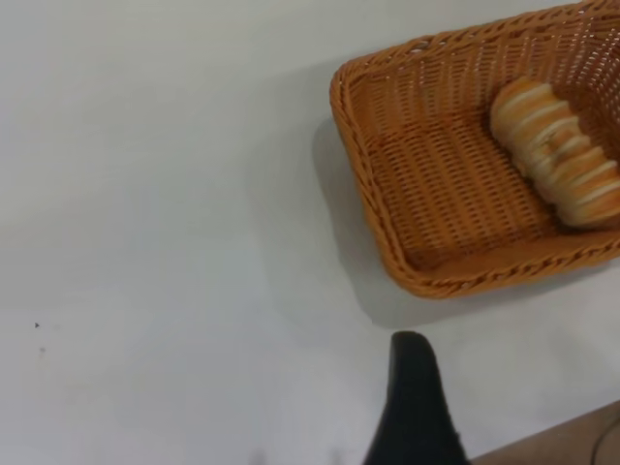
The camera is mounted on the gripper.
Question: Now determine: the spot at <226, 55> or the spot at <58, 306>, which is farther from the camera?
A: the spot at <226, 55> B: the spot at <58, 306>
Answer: A

